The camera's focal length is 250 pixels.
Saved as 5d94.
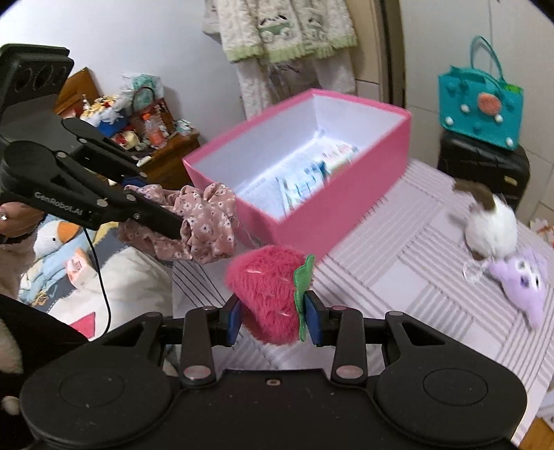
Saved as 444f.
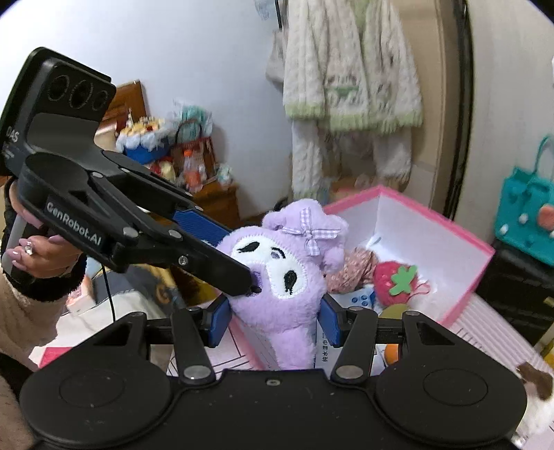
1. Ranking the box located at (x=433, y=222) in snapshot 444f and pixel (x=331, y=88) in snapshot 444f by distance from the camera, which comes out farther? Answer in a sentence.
For the box located at (x=433, y=222) in snapshot 444f versus pixel (x=331, y=88) in snapshot 444f, the deeper object is pixel (x=331, y=88) in snapshot 444f.
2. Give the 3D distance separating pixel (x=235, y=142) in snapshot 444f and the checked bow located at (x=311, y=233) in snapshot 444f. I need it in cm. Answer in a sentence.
A straight line from pixel (x=235, y=142) in snapshot 444f to the checked bow located at (x=311, y=233) in snapshot 444f would be 133.1 centimetres long.
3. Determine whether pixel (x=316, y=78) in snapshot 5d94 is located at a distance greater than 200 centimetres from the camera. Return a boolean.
false
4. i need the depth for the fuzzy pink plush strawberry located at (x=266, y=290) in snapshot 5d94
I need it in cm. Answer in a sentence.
The fuzzy pink plush strawberry located at (x=266, y=290) in snapshot 5d94 lies at roughly 13.1 centimetres from the camera.
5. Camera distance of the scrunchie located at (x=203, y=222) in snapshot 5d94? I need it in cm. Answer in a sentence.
Looking through the camera, the scrunchie located at (x=203, y=222) in snapshot 5d94 is about 17.5 centimetres away.
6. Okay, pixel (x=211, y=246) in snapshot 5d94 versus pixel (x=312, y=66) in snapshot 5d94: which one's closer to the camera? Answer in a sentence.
Comparing pixel (x=211, y=246) in snapshot 5d94 with pixel (x=312, y=66) in snapshot 5d94, the nearer to the camera is pixel (x=211, y=246) in snapshot 5d94.
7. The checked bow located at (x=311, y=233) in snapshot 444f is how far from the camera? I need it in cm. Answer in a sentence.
The distance between the lens and the checked bow located at (x=311, y=233) in snapshot 444f is 15.4 centimetres.
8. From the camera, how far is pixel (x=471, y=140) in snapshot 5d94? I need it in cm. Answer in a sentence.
The distance from the camera to pixel (x=471, y=140) in snapshot 5d94 is 61.2 centimetres.
